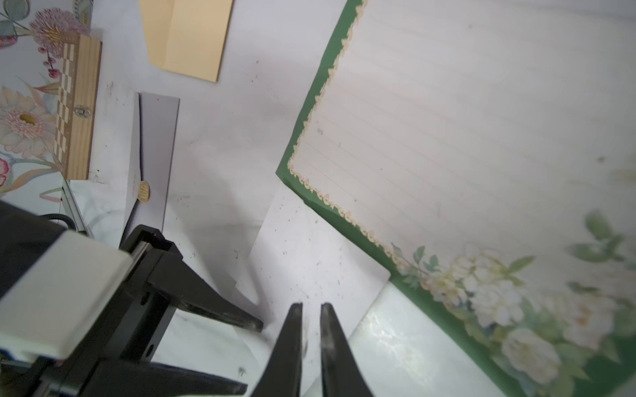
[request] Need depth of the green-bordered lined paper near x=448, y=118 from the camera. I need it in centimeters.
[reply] The camera is 10.6 centimeters from the green-bordered lined paper near x=448, y=118.
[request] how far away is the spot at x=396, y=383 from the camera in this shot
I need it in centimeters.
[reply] That's 12.2 centimeters.
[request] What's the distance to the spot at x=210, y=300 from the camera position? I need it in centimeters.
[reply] I'd say 13.9 centimeters.
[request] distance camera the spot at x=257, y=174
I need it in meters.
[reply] Maybe 0.172 meters.
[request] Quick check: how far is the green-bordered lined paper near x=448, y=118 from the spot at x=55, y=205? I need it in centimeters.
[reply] Best guess: 85.6 centimeters.
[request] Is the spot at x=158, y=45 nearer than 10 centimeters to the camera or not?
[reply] no
